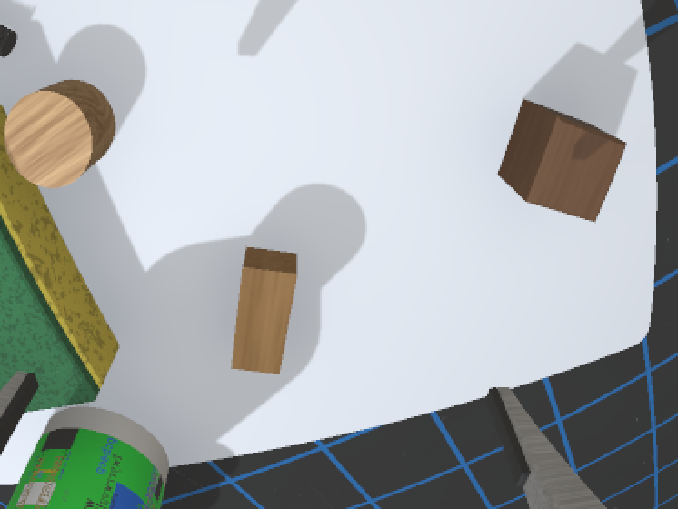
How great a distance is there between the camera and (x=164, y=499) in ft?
0.841

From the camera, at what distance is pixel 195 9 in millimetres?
147

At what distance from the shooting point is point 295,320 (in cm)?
20.4

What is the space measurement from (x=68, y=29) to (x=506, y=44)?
14.8 cm

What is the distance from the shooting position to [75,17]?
143mm

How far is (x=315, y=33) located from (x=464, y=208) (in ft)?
0.268

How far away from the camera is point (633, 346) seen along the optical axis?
0.744ft

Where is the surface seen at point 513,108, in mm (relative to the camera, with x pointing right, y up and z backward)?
(62, 51, -170)

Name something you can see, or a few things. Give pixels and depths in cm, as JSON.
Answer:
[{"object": "cylinder", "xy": [59, 133], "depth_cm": 14.0}, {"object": "block", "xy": [560, 160], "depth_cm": 14.9}]

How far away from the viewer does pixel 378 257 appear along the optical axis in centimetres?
19.3

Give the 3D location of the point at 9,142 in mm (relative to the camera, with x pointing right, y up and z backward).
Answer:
(-105, 37, -139)

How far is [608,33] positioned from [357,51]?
93 millimetres

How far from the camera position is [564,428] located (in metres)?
0.249

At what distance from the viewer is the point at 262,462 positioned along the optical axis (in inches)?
9.59
